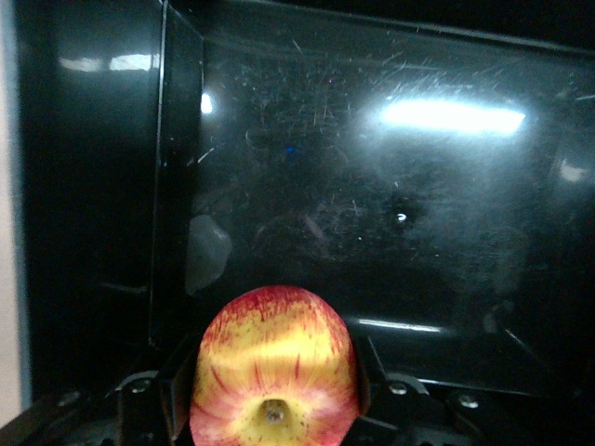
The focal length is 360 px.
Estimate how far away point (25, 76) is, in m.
0.114
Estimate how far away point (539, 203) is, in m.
0.214
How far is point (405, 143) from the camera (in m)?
0.206
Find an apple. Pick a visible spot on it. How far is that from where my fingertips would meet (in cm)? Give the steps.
Where the fingertips would meet: pixel (277, 363), depth ≈ 16.4 cm
Apple: pixel (275, 367), depth ≈ 11.9 cm
Forward = object depth - fingertip depth = 11.9 - 16.4 = -4.5 cm
Right of the fingertips ≈ 0.2 cm
Down from the fingertips ≈ -1.6 cm
Distance = sqrt(forward^2 + right^2 + down^2) = sqrt((-4.5)^2 + 0.2^2 + (-1.6)^2) = 4.8 cm
